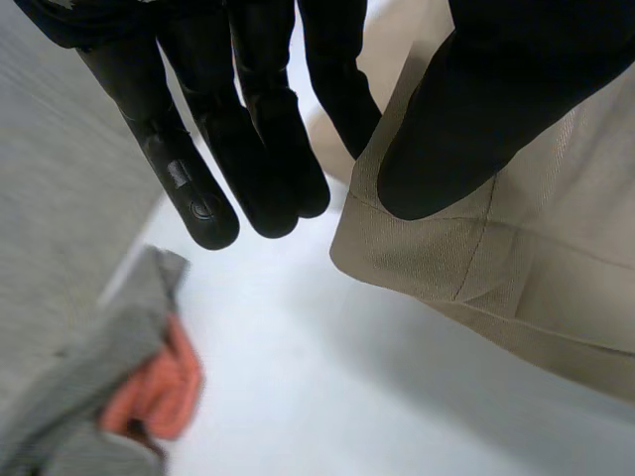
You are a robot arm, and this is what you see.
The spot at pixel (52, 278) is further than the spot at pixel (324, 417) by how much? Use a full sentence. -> Relative to the spot at pixel (324, 417), the spot at pixel (52, 278) is further back by 37.0cm.
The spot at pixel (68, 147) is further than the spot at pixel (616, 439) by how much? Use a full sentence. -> Relative to the spot at pixel (616, 439), the spot at pixel (68, 147) is further back by 45.0cm.
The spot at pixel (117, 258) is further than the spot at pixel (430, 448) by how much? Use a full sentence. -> Relative to the spot at pixel (430, 448), the spot at pixel (117, 258) is further back by 48.1cm.
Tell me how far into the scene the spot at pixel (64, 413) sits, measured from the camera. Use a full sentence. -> The z-distance from the camera to the spot at pixel (64, 413) is 32.8cm.
